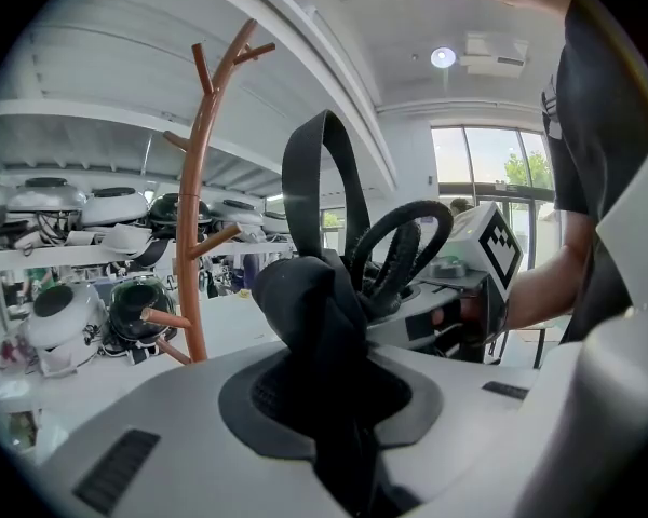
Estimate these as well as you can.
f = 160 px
[request] Point (x=239, y=228) — depth in centimeters?
[reply] About 22.7 centimetres
[request] what is distance of point (x=189, y=235) to the camera
[centimeters]
[reply] About 21.4 centimetres
[request] Is the gap between the camera and point (x=413, y=116) smaller than 150 centimetres? Reply YES or NO.
[reply] NO
[request] What depth would a depth sensor at the camera report for point (x=223, y=240) in centimeters?
[reply] About 22.5 centimetres
[request] Which is farther away in this picture, point (x=402, y=162) or point (x=259, y=127)?
[reply] Point (x=402, y=162)
[request] Estimate the distance that separates point (x=189, y=235) and point (x=413, y=116). [centimeters]
[reply] About 549.4 centimetres
[request] From where this photo was taken, how far away is point (x=242, y=215) in centimeters?
[reply] About 82.6 centimetres
